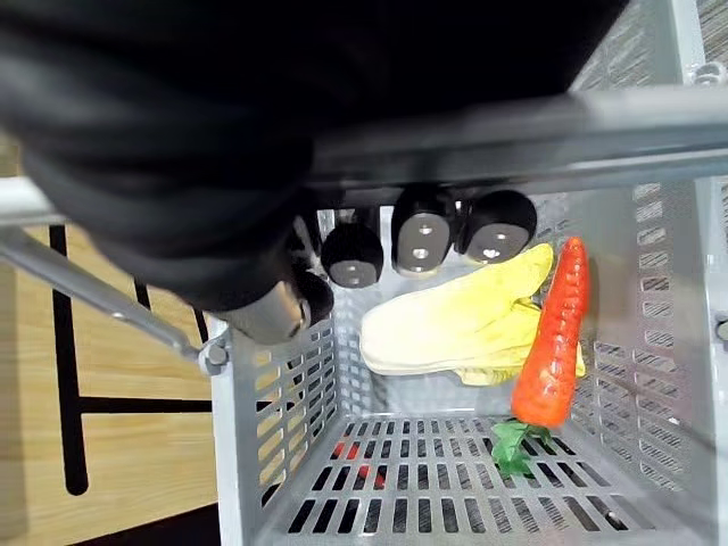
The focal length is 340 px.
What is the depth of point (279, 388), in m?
0.223
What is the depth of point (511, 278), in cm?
29.3
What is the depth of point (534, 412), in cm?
26.3
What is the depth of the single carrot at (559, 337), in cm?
25.4
